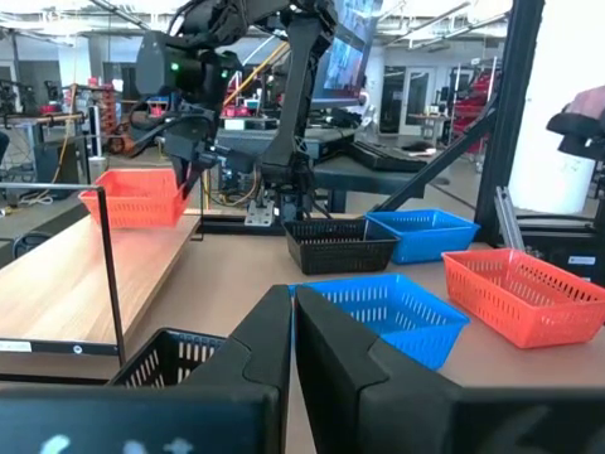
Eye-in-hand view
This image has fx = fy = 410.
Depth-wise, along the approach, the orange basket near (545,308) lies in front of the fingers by 27.9 centimeters.
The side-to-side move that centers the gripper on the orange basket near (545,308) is 29.5 centimeters right.
